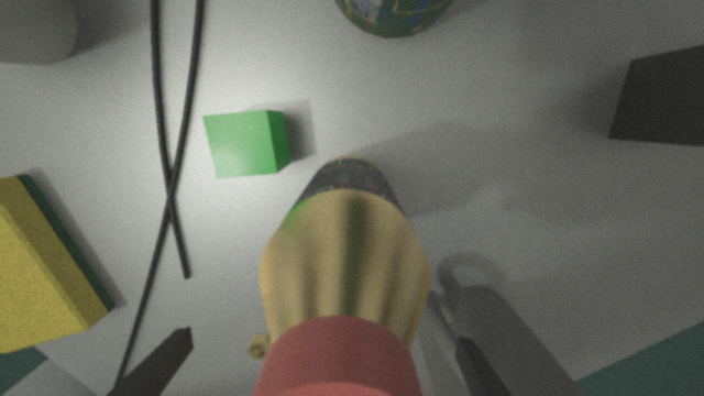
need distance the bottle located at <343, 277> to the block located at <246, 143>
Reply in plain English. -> roughly 10.7 centimetres
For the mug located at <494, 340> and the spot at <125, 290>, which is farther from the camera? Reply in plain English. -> I think the spot at <125, 290>.
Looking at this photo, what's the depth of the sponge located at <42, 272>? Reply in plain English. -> It's about 17.1 centimetres away.
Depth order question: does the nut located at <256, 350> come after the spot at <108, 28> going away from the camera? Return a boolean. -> True
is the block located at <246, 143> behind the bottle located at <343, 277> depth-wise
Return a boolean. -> True
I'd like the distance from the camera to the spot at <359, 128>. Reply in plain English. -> Roughly 16.9 centimetres.
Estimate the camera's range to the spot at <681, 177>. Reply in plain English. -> The depth is 17.7 centimetres.
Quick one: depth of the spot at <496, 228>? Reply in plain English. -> About 18.8 centimetres.
